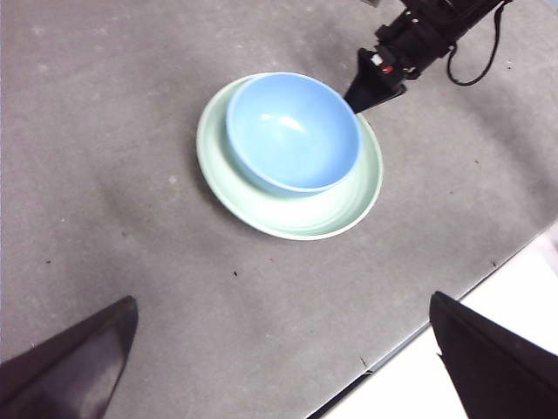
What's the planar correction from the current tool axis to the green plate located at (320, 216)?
3.9 cm to the right and 9.3 cm down
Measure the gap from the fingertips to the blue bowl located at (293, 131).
38.0 cm
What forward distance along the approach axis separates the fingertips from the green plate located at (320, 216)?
31.3 cm
